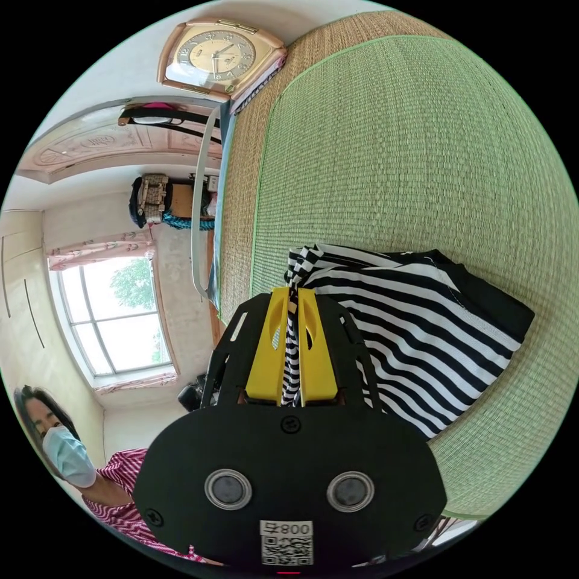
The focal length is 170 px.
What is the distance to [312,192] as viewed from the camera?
0.20 meters

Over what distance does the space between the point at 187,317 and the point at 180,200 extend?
176.0cm

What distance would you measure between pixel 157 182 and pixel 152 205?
0.22 metres

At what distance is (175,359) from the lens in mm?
2442

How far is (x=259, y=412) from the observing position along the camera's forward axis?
47mm

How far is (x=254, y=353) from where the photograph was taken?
7.4 centimetres

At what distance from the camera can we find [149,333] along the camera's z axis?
84.49 inches

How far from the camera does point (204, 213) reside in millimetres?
1439

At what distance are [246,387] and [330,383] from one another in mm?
34

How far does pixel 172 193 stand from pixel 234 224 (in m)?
1.49

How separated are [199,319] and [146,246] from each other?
1399 mm

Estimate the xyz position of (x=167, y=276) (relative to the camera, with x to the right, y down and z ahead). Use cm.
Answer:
(-167.5, -26.3, 198.1)

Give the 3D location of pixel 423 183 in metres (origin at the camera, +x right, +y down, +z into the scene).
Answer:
(0.113, -0.094, 0.095)

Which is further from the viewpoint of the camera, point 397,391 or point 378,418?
point 397,391

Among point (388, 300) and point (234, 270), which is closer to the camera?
point (388, 300)

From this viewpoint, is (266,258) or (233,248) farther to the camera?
(233,248)

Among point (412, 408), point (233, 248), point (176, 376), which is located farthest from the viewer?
point (176, 376)

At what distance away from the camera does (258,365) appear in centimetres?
6.9

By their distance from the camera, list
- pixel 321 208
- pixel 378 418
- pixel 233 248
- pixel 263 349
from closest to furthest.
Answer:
pixel 378 418 < pixel 263 349 < pixel 321 208 < pixel 233 248

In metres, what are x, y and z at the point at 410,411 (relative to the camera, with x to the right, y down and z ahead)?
(0.123, 0.117, 0.120)

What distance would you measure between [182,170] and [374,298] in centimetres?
176.6

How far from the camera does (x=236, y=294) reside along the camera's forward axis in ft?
1.44

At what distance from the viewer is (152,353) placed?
88.83 inches
